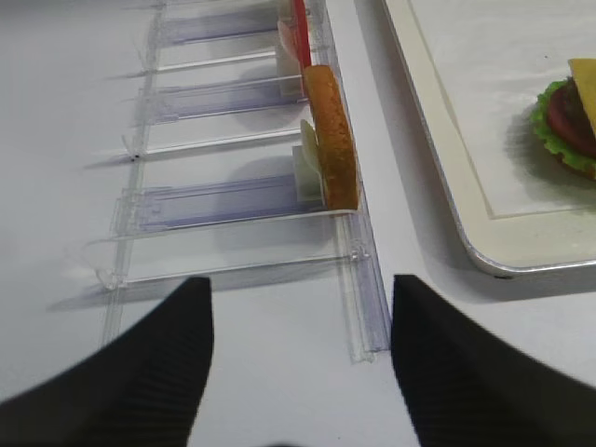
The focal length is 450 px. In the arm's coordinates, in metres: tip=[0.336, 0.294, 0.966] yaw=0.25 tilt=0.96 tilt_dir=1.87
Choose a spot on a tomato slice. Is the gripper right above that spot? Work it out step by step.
Tomato slice: at (565, 117)
Where the gripper would land: (321, 414)
Offset right in the picture ≈ 0.177 m
Offset up in the picture ≈ 0.179 m
Picture right, in the arm's axes = (cos(yaw), sin(yaw)) = (cos(0.25), sin(0.25)) = (0.969, 0.247)
Picture up, in the arm's axes = (-sin(yaw), cos(yaw)) = (-0.247, 0.969)
Move = offset right × picture right + offset up × picture up = 0.177 × (0.969, 0.247) + 0.179 × (-0.247, 0.969) = (0.127, 0.217) m
Goal = tip + move = (0.336, 0.294) + (0.127, 0.217) = (0.463, 0.511) m
Length of the move = √(0.127² + 0.217²) = 0.251 m
Lined up (within 0.02 m)? 0.251 ≥ 0.02, so no
